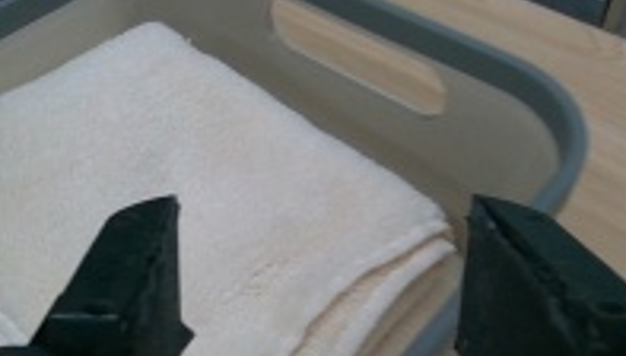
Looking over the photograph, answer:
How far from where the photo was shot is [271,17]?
27.6 centimetres

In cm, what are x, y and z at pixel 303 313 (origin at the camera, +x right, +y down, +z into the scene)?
(-0.3, 4.2, 21.3)

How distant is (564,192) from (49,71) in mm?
191

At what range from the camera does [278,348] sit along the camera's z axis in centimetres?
20.6

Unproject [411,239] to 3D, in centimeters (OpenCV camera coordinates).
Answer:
(3.2, 2.1, 23.1)

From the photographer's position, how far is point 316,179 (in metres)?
0.248

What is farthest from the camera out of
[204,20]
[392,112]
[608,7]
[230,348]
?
[608,7]

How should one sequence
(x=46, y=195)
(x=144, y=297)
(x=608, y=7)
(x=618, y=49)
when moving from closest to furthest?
(x=144, y=297), (x=46, y=195), (x=618, y=49), (x=608, y=7)

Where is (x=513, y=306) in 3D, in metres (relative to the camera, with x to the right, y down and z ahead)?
(0.025, 0.016, 0.087)

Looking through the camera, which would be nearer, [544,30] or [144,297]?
[144,297]

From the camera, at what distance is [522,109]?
8.47 inches

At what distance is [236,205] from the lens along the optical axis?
241mm

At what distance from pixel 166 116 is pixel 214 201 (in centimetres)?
4.2

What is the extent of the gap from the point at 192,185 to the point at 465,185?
0.096 meters

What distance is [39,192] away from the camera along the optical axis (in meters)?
0.232

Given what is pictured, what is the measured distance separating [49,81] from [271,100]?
0.085 meters

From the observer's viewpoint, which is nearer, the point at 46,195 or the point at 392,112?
the point at 46,195

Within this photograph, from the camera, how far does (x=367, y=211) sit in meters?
0.239

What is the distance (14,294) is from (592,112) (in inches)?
10.47

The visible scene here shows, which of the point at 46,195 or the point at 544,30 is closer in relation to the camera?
the point at 46,195

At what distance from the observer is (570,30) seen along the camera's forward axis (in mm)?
382

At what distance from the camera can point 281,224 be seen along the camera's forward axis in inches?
9.31

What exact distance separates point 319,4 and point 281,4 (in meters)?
0.040
